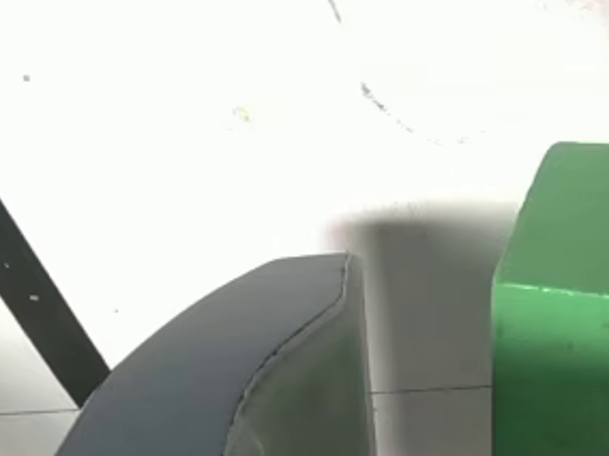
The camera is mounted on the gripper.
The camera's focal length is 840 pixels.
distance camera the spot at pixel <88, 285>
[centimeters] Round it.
about 19 cm

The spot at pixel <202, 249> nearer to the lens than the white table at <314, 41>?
nope

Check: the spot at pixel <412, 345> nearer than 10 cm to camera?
nope

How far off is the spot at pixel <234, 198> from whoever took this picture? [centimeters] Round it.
about 16 cm

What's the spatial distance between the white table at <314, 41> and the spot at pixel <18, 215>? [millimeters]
about 86 mm

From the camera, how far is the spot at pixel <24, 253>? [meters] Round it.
about 0.19 m

